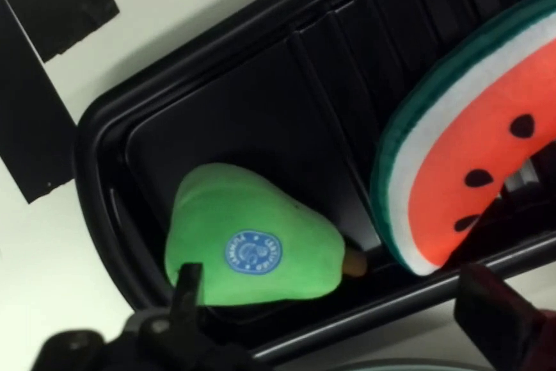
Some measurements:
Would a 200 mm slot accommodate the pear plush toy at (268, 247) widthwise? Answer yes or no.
Yes

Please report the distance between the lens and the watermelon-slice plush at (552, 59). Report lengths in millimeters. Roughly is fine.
150

